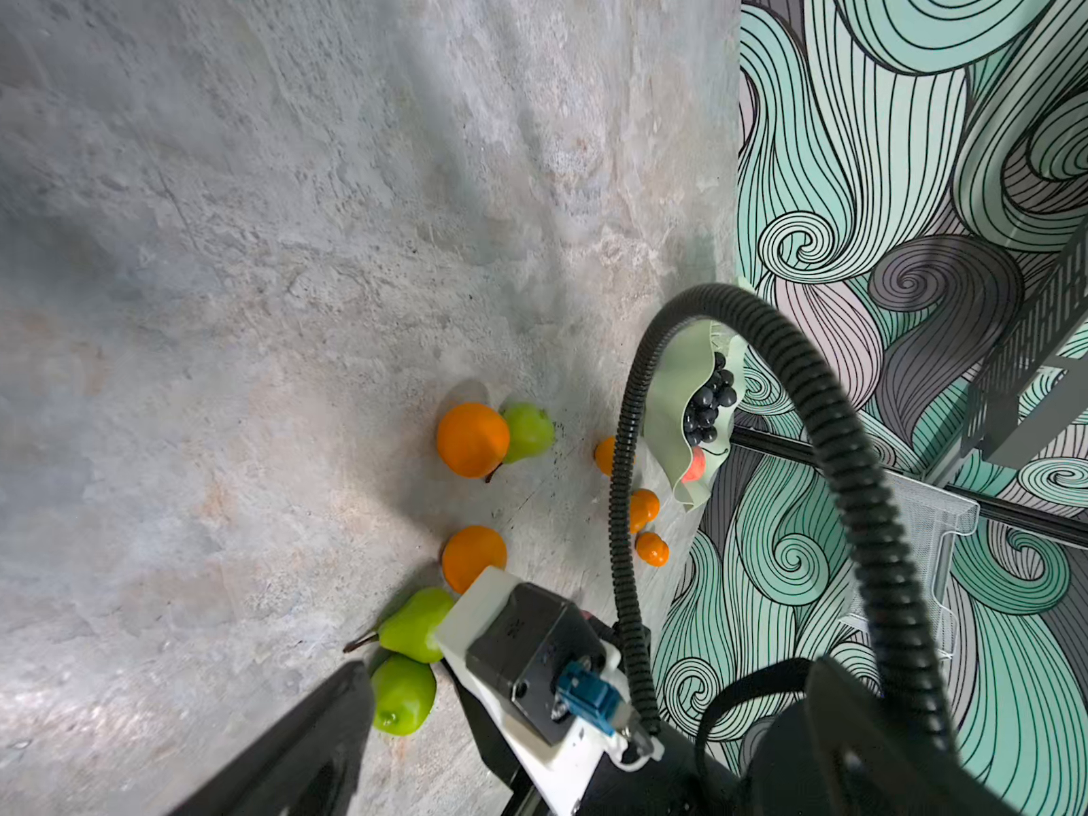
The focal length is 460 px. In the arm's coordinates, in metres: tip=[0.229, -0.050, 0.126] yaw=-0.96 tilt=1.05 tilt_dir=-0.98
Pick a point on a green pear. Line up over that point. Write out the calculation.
Green pear: at (408, 633)
Spot straight below the gripper: (251, 493)
Offset right in the picture: about 0.031 m
Offset up in the picture: about -0.085 m
Picture right, in the arm's axes = (cos(yaw), sin(yaw)) = (cos(-0.96), sin(-0.96)) = (0.574, -0.819)
Picture up, in the arm's axes = (-sin(yaw), cos(yaw)) = (0.819, 0.574)
Move = offset right * picture right + offset up * picture up = 0.031 * (0.574, -0.819) + (-0.085) * (0.819, 0.574) = (-0.052, -0.074) m
New position = tip + move = (0.229, -0.050) + (-0.052, -0.074) = (0.177, -0.124) m
Distance to move = sqrt((-0.052)^2 + (-0.074)^2) = 0.090 m
Lined up before moving (within 0.02 m)? 0.090 >= 0.02, so no
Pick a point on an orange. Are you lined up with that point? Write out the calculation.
Orange: at (472, 429)
Spot straight below the gripper: (251, 493)
Offset right in the picture: about 0.077 m
Offset up in the picture: about -0.009 m, after correcting for the viewing angle (in raw pixels, the point is above the landing spot)
Picture right, in the arm's axes = (cos(yaw), sin(yaw)) = (cos(-0.96), sin(-0.96)) = (0.574, -0.819)
Picture up, in the arm's axes = (-sin(yaw), cos(yaw)) = (0.819, 0.574)
Move = offset right * picture right + offset up * picture up = 0.077 * (0.574, -0.819) + (-0.009) * (0.819, 0.574) = (0.037, -0.068) m
New position = tip + move = (0.229, -0.050) + (0.037, -0.068) = (0.266, -0.118) m
Distance to move = sqrt(0.037^2 + (-0.068)^2) = 0.077 m
Lined up (within 0.02 m)? 0.077 >= 0.02, so no
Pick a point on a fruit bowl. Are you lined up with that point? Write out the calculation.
Fruit bowl: at (685, 369)
Spot straight below the gripper: (251, 493)
Offset right in the picture: about 0.312 m
Offset up in the picture: about -0.061 m, after correcting for the viewing angle (in raw pixels, the point is above the landing spot)
Picture right, in the arm's axes = (cos(yaw), sin(yaw)) = (cos(-0.96), sin(-0.96)) = (0.574, -0.819)
Picture up, in the arm's axes = (-sin(yaw), cos(yaw)) = (0.819, 0.574)
Move = offset right * picture right + offset up * picture up = 0.312 * (0.574, -0.819) + (-0.061) * (0.819, 0.574) = (0.129, -0.291) m
New position = tip + move = (0.229, -0.050) + (0.129, -0.291) = (0.358, -0.341) m
Distance to move = sqrt(0.129^2 + (-0.291)^2) = 0.318 m
Lined up (within 0.02 m)? 0.318 >= 0.02, so no
